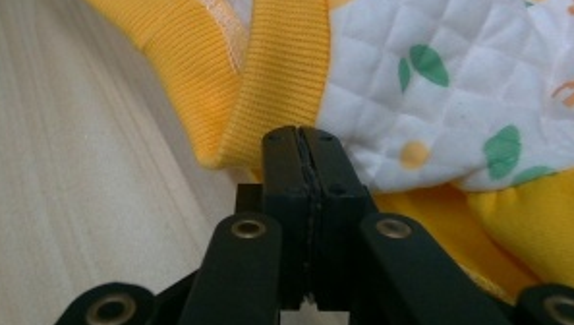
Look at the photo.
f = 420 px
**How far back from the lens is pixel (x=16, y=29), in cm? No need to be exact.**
15

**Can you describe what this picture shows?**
A black gripper is positioned at a white quilted garment with yellow ribbed trim and a leaf pattern, lying on a light wood-grained surface.

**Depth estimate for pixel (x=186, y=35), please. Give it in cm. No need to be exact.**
11

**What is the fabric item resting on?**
The fabric item is lying on a pale, wood-grained surface.

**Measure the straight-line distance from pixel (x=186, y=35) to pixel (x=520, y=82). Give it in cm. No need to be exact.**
8

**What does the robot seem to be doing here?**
Handling or folding a garment

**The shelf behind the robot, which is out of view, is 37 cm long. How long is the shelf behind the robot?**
37 cm

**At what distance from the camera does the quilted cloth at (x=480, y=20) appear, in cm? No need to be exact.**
11

